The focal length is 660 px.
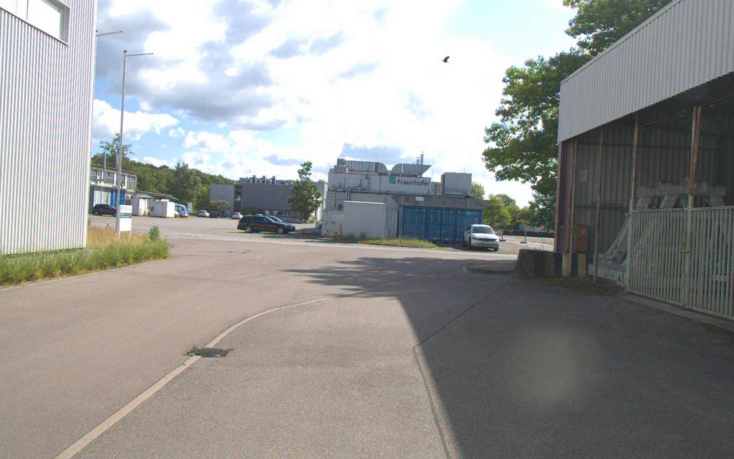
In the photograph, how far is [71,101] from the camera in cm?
1878

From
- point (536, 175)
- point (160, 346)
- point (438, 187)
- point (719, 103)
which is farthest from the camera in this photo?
point (438, 187)

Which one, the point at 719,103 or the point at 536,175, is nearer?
the point at 719,103

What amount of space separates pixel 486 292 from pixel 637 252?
3472 millimetres

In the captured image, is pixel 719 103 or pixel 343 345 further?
pixel 719 103

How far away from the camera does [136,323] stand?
367 inches

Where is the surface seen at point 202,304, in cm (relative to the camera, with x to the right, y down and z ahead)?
(-287, 124, 1149)

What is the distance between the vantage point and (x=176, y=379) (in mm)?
6563

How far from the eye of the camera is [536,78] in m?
29.5

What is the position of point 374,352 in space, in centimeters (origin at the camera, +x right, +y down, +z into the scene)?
(9, 138, 777)

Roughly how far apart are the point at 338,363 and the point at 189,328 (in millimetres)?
2968

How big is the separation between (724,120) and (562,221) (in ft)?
18.9

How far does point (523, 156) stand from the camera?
30054mm

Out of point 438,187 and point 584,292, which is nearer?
point 584,292

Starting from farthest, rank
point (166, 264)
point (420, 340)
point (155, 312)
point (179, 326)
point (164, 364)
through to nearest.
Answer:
1. point (166, 264)
2. point (155, 312)
3. point (179, 326)
4. point (420, 340)
5. point (164, 364)

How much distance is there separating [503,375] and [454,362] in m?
0.64

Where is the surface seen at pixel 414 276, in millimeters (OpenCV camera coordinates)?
(1375, 1306, 19095)

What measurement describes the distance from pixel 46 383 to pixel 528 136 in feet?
84.8

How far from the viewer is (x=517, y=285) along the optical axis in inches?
663

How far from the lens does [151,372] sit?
22.2 ft

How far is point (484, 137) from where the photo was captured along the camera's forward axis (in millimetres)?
30638

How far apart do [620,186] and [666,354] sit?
42.3 ft

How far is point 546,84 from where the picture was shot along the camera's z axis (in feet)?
93.2
